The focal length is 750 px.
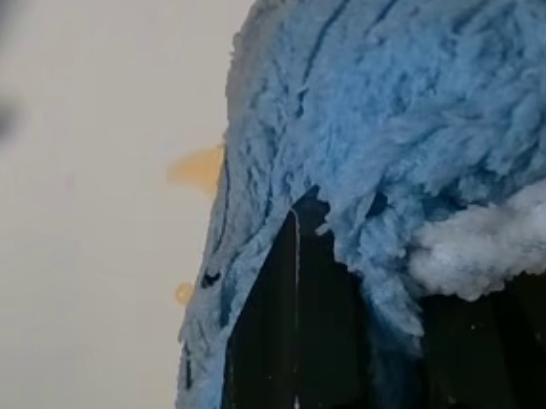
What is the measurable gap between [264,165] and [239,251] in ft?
0.047

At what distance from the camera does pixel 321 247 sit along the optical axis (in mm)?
98

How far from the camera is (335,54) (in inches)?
4.57

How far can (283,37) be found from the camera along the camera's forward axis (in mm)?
127

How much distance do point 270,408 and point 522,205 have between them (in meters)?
0.039

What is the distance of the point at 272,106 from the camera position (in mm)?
123

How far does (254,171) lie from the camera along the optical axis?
0.402 ft

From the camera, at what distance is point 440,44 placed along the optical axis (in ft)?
0.334

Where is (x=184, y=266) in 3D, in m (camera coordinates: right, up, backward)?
(-0.024, -0.016, -0.203)

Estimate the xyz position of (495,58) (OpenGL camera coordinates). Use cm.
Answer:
(2.9, 1.9, -9.7)

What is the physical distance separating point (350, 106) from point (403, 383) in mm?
41

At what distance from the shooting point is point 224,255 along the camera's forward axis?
124 millimetres

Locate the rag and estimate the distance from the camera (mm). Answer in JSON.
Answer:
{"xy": [470, 111], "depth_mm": 95}

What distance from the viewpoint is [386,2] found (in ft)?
0.377

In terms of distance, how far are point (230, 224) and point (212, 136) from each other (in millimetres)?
87
